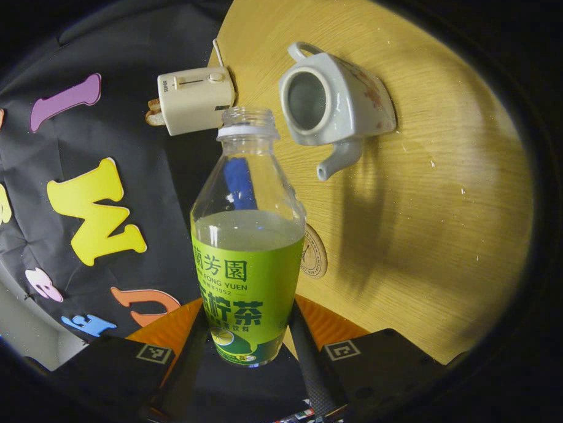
Input: I'm trying to tell which is farther from the camera, point x=347, y=264 or point x=98, y=217.
Output: point x=98, y=217
Input: Please report the distance between the lens and point x=385, y=326. Use cm.
Output: approx. 19.7 centimetres
Input: From the camera's point of view, is point x=198, y=330 or point x=91, y=144 farther away?
Output: point x=91, y=144
Input: How far away does point x=314, y=310 sit from the point where this was shot, in cm?
Output: approx. 11.2 centimetres
